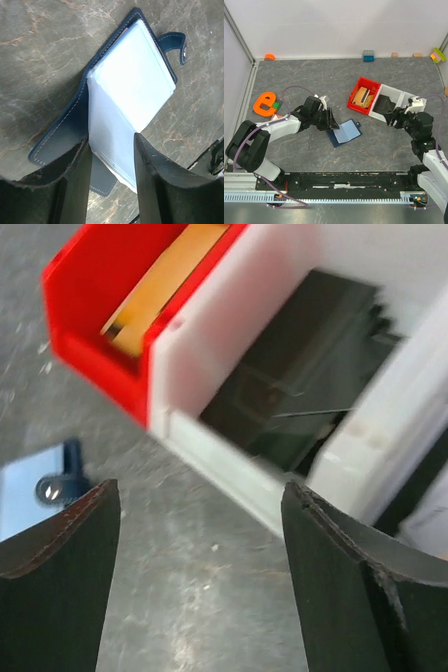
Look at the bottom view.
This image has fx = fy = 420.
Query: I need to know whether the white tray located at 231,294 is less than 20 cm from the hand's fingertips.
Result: yes
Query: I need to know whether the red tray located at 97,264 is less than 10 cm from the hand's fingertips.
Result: no
